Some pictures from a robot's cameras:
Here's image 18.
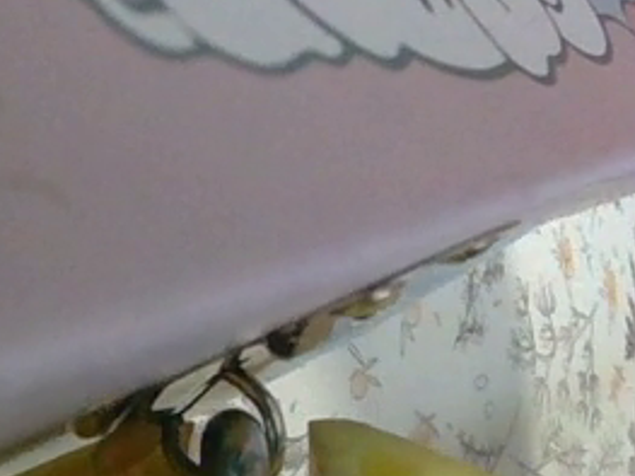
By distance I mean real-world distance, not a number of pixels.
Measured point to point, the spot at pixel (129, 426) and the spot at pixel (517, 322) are 296 mm apart.
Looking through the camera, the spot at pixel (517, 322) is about 364 mm away.
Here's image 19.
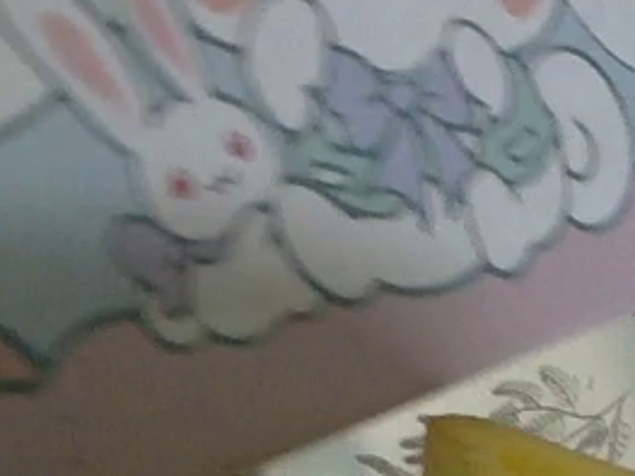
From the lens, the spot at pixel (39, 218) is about 64 mm away.
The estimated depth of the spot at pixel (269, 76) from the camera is 78 mm.
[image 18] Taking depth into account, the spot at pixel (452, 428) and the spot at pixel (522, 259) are 86 mm apart.
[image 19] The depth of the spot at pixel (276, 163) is 78 mm.
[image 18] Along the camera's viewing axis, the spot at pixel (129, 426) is 82 mm out.
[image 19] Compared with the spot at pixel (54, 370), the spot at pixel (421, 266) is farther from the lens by 25 mm.
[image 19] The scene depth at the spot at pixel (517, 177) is 100 mm.
